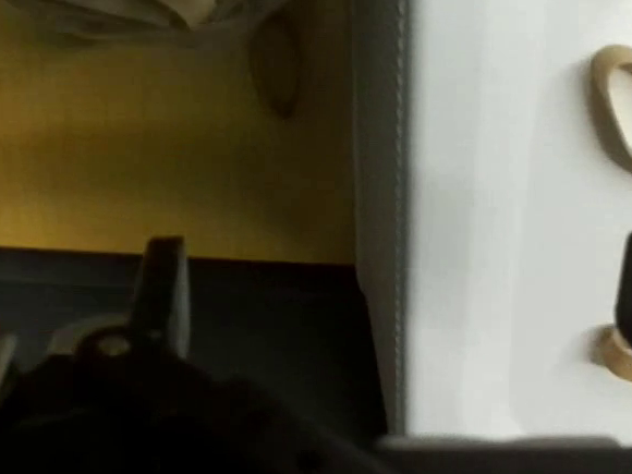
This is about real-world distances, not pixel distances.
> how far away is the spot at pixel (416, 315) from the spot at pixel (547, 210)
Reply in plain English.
The direct distance between the spot at pixel (547, 210) and the spot at pixel (416, 315) works out to 6.1 centimetres.
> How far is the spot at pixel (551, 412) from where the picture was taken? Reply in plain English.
The camera is separated from the spot at pixel (551, 412) by 33.5 centimetres.
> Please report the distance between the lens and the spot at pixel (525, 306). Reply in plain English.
From the viewpoint of this photo, the spot at pixel (525, 306) is 30.2 centimetres away.
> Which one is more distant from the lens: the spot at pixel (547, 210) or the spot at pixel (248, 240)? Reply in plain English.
Of the pair the spot at pixel (547, 210) and the spot at pixel (248, 240), the one farther out is the spot at pixel (248, 240).
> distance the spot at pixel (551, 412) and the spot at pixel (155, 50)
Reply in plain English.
A straight line from the spot at pixel (551, 412) to the spot at pixel (155, 50) would be 25.5 centimetres long.
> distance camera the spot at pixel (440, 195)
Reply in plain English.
The spot at pixel (440, 195) is at a depth of 27.3 centimetres.
